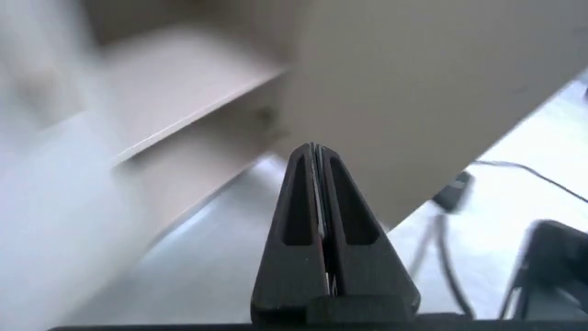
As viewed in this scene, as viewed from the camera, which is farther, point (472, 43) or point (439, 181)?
point (439, 181)

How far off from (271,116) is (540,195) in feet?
3.684

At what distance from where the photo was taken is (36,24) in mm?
209

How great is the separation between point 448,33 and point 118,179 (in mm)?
508

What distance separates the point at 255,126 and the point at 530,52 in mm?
594

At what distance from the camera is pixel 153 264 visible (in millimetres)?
719

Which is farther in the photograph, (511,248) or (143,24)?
(511,248)

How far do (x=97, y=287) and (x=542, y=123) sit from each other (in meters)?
1.851

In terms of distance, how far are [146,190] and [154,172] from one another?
52 millimetres

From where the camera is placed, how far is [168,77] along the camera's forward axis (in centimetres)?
52.3

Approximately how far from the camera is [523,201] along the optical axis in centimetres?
110.6

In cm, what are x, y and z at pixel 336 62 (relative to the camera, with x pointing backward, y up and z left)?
(-55.5, 19.8, -8.2)

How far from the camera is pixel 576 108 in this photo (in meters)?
1.563

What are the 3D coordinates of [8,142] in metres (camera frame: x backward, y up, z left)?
(-0.245, 0.022, 0.235)

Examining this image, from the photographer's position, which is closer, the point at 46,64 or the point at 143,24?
the point at 46,64

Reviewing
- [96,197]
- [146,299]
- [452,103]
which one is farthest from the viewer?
[146,299]

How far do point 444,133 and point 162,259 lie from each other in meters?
0.688

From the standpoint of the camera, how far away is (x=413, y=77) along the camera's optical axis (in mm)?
502

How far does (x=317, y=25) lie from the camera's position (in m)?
0.527

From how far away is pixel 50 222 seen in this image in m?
0.344

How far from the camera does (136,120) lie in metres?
0.455

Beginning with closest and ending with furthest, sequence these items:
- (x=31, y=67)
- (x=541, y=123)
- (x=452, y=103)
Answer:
(x=31, y=67) < (x=452, y=103) < (x=541, y=123)

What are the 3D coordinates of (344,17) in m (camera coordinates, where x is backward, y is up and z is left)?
(-0.494, 0.252, -0.085)
